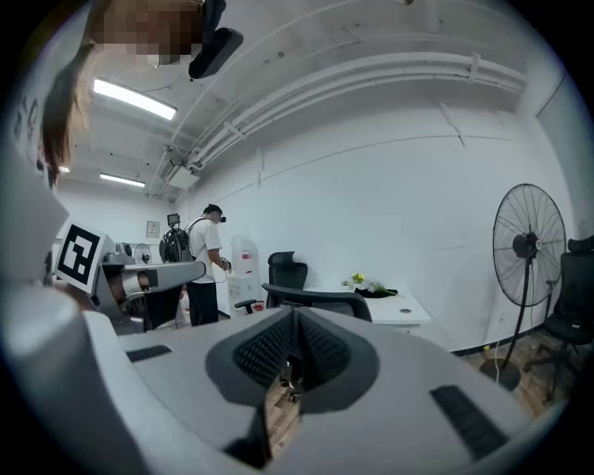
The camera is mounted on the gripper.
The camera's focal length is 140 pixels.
- Give the pixel coordinates of a white desk. If it isn't there, say 'absent'.
= (409, 313)
- Along the viewing direction, how far away is the spot at (330, 289)? [feet] Leave out the unit.
= 4.1
- Does the spot at (351, 266) lie farther from the camera than the spot at (182, 192)?
= No
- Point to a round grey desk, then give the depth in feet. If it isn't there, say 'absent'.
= absent
